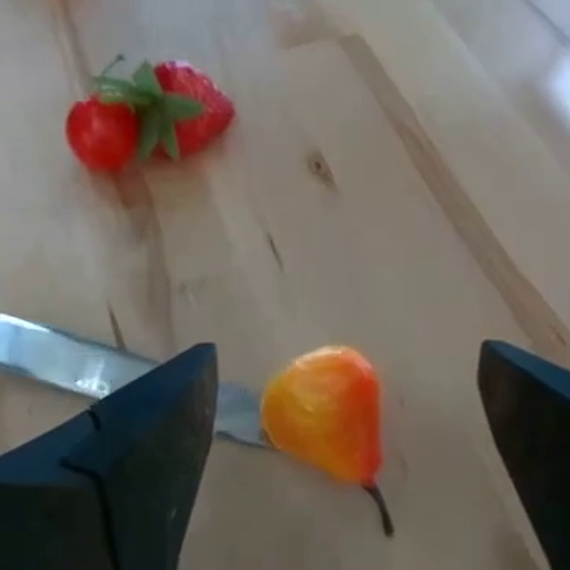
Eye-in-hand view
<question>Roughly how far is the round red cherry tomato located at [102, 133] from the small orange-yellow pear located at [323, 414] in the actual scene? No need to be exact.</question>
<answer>118mm</answer>
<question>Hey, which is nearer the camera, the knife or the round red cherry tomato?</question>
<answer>The knife</answer>
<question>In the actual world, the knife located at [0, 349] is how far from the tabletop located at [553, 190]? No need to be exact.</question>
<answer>196mm</answer>
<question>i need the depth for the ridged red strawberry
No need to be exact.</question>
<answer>169mm</answer>
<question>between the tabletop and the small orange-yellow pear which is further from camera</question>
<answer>The tabletop</answer>
